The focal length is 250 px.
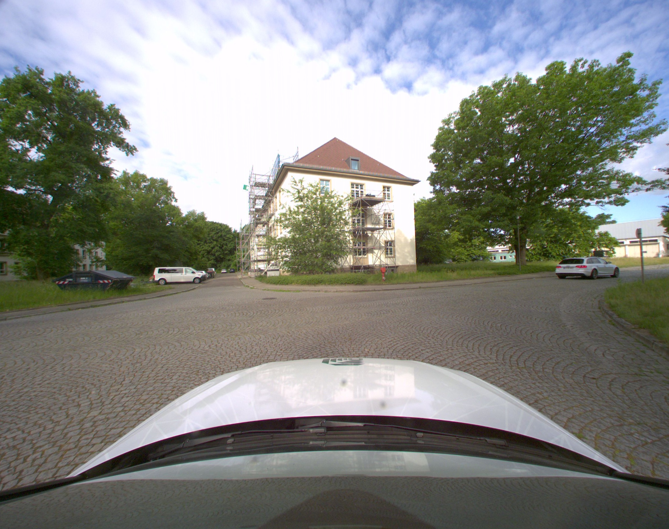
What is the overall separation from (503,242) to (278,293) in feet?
62.1

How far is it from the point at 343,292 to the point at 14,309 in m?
15.3

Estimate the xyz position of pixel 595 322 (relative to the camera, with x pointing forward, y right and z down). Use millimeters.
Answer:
(5964, 6109, 1403)

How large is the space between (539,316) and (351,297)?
6.53 meters

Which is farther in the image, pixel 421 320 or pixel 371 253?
pixel 371 253

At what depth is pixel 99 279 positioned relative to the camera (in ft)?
50.5

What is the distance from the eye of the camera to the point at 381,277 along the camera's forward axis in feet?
60.2

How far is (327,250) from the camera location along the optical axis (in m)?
20.7

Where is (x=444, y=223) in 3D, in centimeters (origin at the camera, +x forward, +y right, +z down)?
(2238, 937, -347)

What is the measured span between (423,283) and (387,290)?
167 inches

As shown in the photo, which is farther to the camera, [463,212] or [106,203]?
[106,203]

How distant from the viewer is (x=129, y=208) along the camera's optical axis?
41178 mm

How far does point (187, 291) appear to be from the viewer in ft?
64.0

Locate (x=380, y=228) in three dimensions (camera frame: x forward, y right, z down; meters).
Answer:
(28.15, 4.62, -3.81)

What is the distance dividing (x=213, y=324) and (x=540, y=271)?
26.6m

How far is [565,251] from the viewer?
139 feet

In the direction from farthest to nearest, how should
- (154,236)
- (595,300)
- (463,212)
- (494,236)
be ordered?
(154,236) > (494,236) > (463,212) > (595,300)

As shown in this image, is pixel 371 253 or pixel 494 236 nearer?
pixel 494 236

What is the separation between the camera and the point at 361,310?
7.93 metres

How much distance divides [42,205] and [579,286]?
4360 centimetres

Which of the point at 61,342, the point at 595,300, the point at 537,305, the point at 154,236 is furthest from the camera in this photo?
the point at 154,236

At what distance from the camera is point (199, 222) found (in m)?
53.4

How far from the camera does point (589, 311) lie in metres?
7.24
